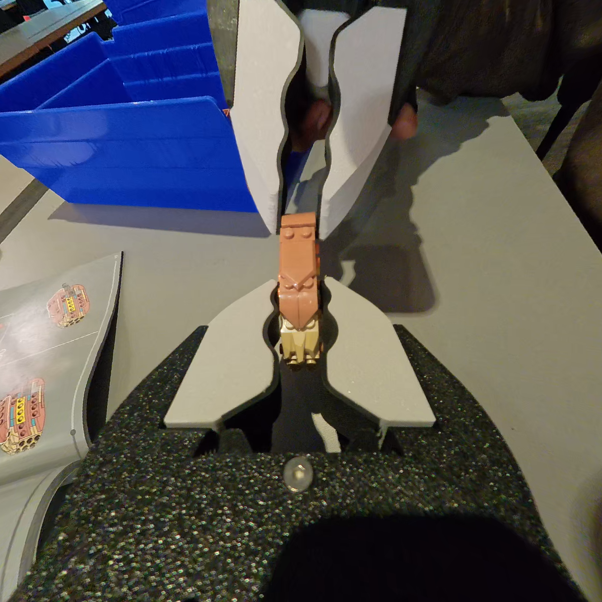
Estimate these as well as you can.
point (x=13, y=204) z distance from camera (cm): 34.4
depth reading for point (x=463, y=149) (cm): 25.0
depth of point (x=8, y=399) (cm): 17.2
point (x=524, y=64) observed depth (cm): 23.5
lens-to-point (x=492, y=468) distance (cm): 5.4
